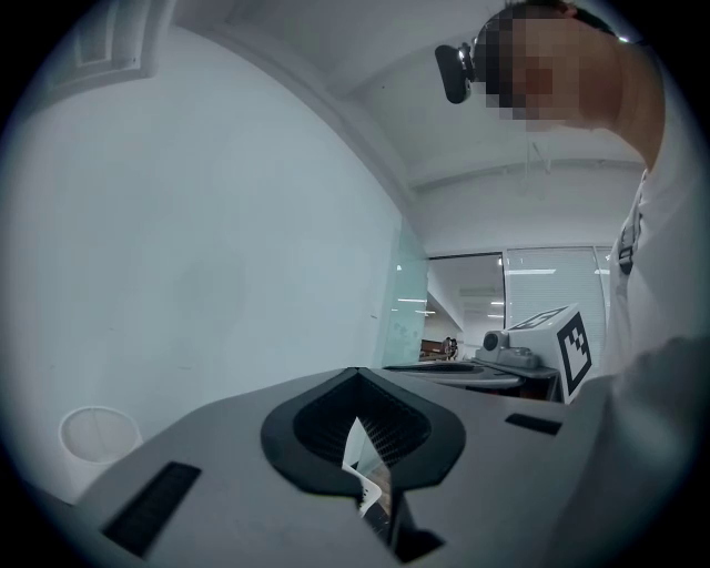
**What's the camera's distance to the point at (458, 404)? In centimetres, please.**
5 cm.

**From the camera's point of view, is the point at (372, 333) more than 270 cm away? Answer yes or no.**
No.

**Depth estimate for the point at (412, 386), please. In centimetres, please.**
8 cm.

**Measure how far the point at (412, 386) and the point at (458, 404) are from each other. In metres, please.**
0.03 m.

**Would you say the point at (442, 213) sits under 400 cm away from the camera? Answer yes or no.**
Yes.

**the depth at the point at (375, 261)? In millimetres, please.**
1239 mm.

